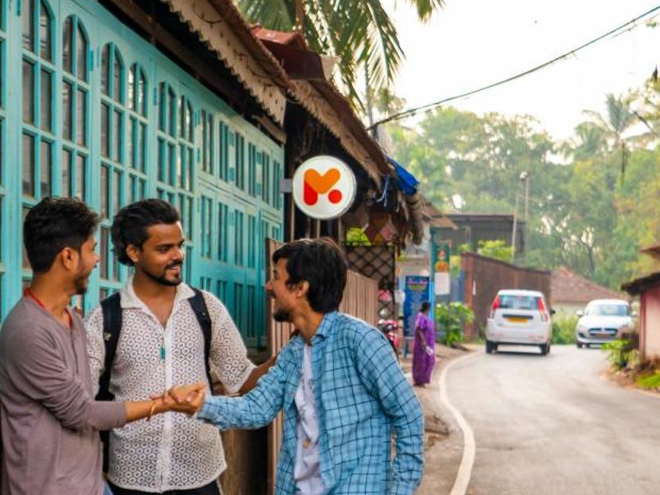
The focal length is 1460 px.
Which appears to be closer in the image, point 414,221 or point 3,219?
point 3,219

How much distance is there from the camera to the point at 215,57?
8.42 m

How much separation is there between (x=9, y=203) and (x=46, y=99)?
0.71 m

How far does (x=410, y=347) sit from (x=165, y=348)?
117 ft

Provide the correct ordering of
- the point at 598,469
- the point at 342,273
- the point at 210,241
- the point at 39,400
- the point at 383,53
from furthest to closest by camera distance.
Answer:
the point at 383,53 → the point at 598,469 → the point at 210,241 → the point at 342,273 → the point at 39,400

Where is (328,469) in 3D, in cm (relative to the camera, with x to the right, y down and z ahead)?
(-1, 79, 519)

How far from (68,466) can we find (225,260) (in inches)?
219

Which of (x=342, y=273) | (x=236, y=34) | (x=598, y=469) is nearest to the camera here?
(x=342, y=273)

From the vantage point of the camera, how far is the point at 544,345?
46.4 meters

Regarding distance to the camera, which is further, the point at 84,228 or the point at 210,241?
the point at 210,241

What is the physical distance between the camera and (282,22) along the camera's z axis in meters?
17.8

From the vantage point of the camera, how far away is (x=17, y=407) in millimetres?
4582

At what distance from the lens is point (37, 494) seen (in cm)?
460

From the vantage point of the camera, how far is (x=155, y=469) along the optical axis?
212 inches

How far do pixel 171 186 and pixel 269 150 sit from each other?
3.83 metres

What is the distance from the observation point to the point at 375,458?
5.19 meters

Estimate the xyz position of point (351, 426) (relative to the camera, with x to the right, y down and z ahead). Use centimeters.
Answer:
(8, 64, 521)

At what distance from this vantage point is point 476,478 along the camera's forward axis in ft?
46.4

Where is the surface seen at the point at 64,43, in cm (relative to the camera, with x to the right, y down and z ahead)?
(-118, -91, 654)

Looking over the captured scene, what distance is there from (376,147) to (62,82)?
7.51 meters

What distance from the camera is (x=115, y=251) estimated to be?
21.4 ft

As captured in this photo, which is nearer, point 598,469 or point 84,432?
point 84,432

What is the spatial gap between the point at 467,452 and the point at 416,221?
5.37m
